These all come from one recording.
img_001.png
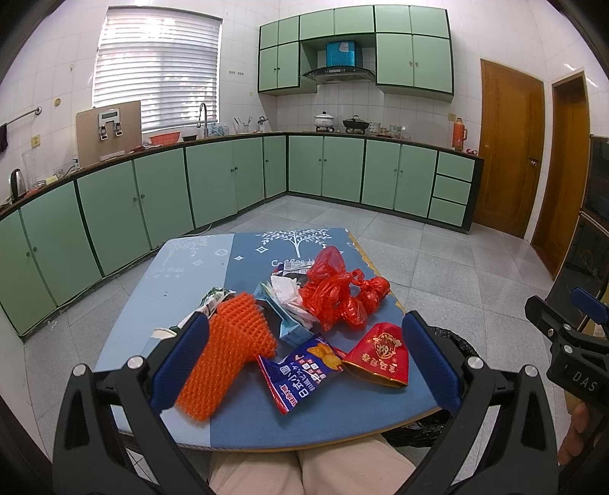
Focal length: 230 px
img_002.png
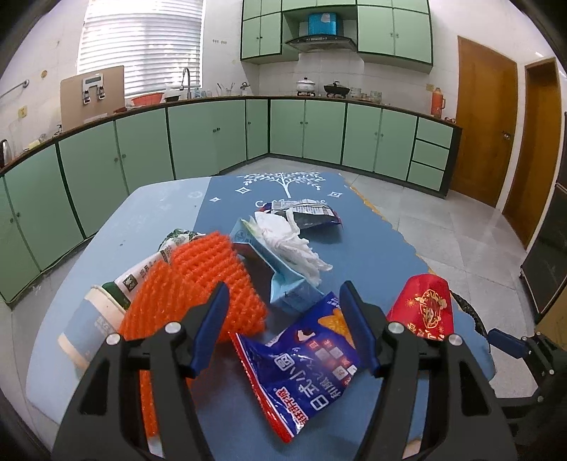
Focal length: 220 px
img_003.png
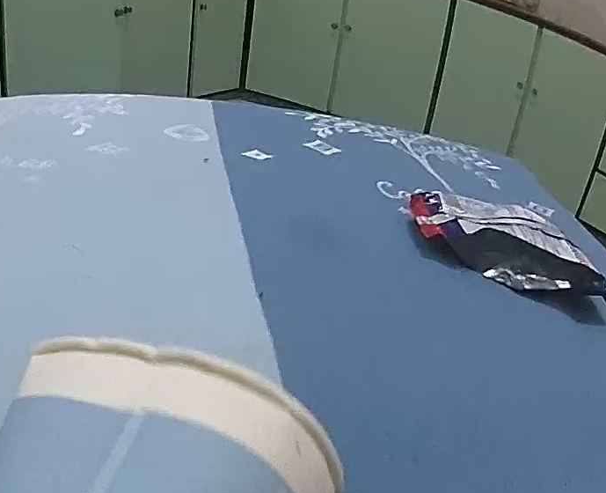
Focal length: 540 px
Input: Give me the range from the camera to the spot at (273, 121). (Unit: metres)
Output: The depth is 0.460 m.
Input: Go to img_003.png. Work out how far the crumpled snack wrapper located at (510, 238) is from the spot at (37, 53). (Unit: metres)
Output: Looks like 1.649 m.
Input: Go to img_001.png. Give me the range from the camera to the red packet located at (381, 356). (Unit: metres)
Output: Its depth is about 0.282 m.
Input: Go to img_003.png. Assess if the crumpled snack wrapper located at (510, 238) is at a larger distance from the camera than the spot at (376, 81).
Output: no
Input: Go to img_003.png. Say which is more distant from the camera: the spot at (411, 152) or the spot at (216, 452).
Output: The spot at (411, 152) lies farther out.
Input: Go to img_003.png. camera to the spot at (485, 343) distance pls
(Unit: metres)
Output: That's 0.238 m.
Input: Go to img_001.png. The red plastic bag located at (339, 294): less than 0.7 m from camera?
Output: yes
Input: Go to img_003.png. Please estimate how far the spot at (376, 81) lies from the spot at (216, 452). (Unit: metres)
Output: 2.436 m or so.
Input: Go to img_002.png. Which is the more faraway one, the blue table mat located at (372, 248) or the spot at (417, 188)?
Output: Looks like the spot at (417, 188).
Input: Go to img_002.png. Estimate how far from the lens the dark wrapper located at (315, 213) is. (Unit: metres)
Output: Roughly 0.316 m.
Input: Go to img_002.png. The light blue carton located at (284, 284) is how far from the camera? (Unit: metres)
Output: Looks like 0.178 m.
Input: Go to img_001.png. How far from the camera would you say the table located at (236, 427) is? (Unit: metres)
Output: The camera is 0.212 m from the table located at (236, 427).
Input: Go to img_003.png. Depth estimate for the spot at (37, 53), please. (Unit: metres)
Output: Around 1.513 m.
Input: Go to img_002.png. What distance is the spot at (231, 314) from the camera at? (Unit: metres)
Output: 0.157 m.
